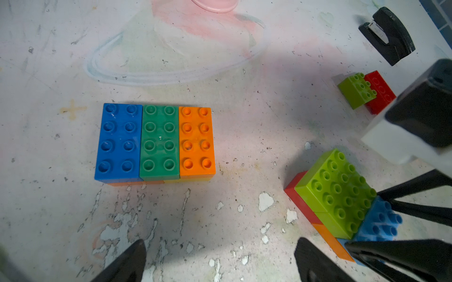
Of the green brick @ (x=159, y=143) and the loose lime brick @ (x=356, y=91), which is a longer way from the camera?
The loose lime brick, I'd say.
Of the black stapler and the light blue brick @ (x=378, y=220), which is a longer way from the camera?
The black stapler, I'd say.
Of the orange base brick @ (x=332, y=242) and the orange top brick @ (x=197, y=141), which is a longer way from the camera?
The orange base brick, I'd say.
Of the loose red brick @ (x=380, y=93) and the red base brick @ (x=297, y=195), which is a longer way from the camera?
The loose red brick, I'd say.
